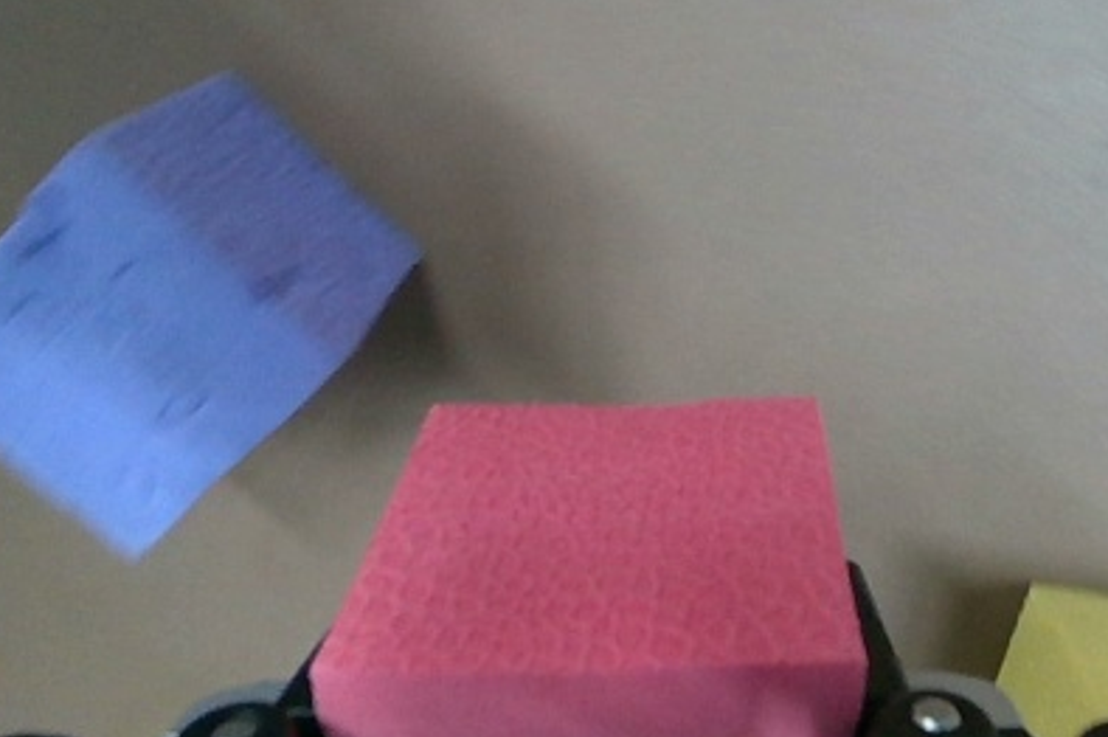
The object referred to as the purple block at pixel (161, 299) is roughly 8.3 cm long.
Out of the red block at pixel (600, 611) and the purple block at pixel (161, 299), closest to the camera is the red block.
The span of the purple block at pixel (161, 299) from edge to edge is 5.7 cm.
